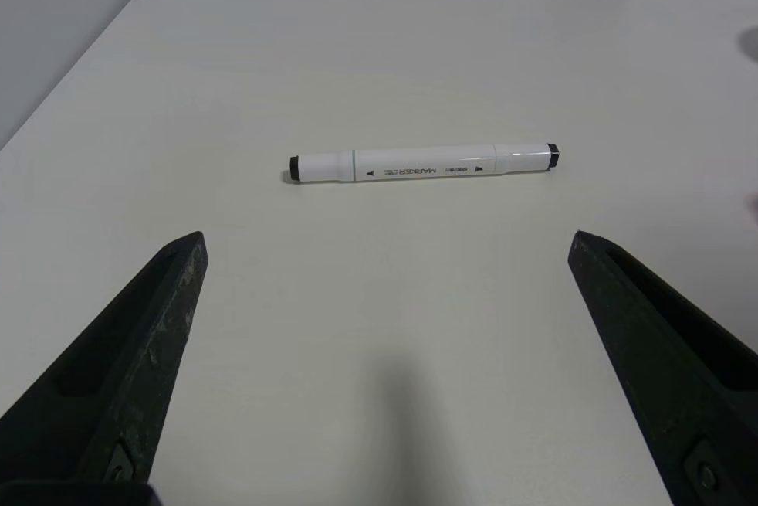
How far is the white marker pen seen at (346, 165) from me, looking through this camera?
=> 27.7 cm.
